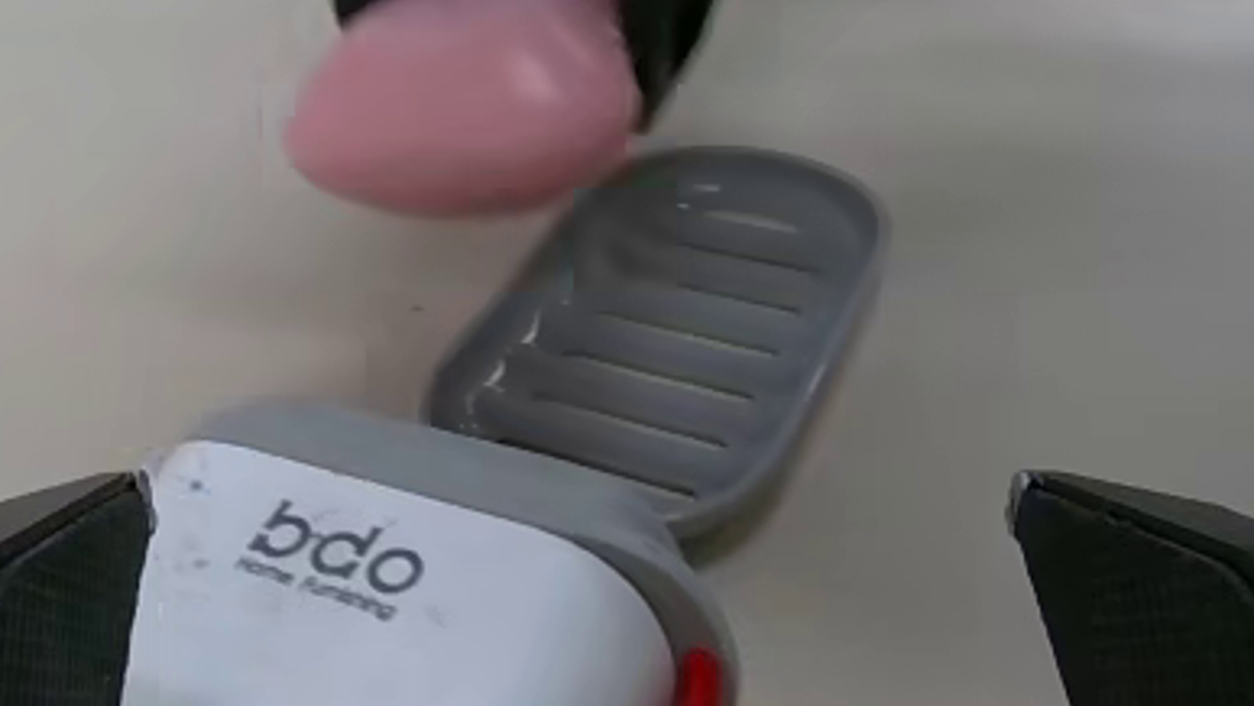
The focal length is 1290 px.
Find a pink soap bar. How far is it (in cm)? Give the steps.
Location: (474, 92)
Edges: (308, 78), (623, 42)
Size in the image = √((623 - 308)² + (78 - 42)²) = 317 px
True size ≈ 4.3 cm
Distance = focal length × true size / size in the image = 1290 × 4.3 / 317 = 17.5 cm
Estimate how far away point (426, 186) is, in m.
0.170
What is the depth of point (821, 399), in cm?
19.5
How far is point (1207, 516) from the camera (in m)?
0.085
